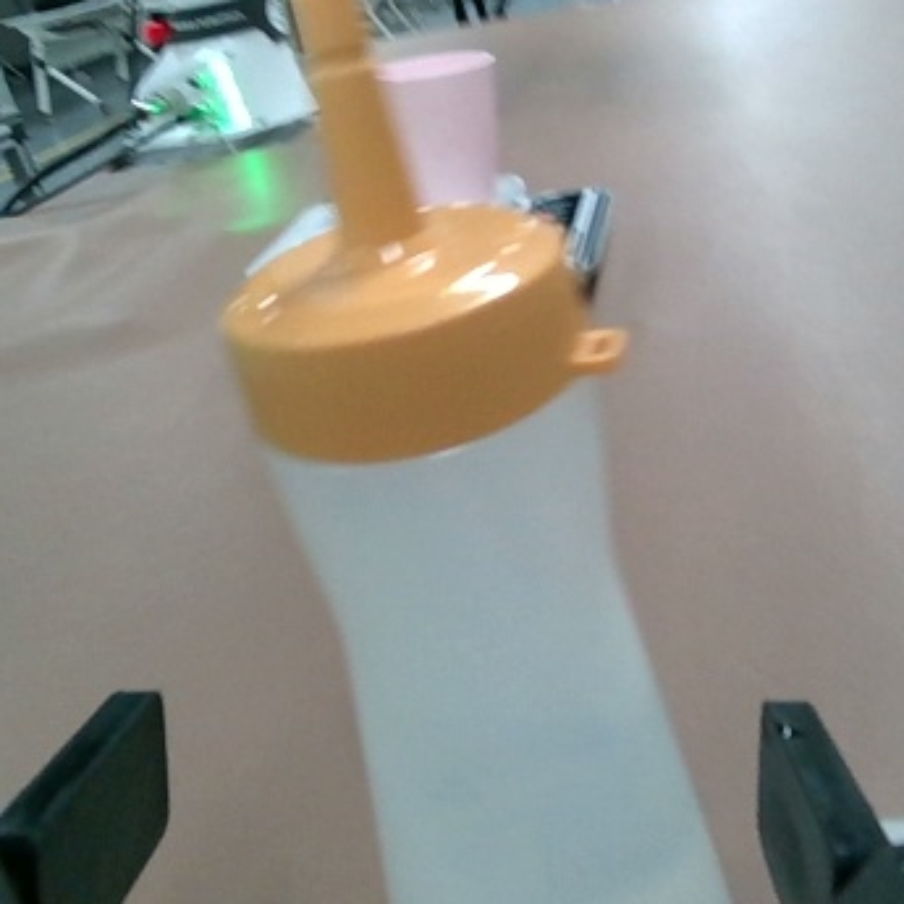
Suppose you skip the bottle at pixel (417,352) except when it is nearer the camera than the cup. Do you skip the bottle at pixel (417,352)?
no
Reading the picture as a north-up map, is the bottle at pixel (417,352) further south than the cup?
yes
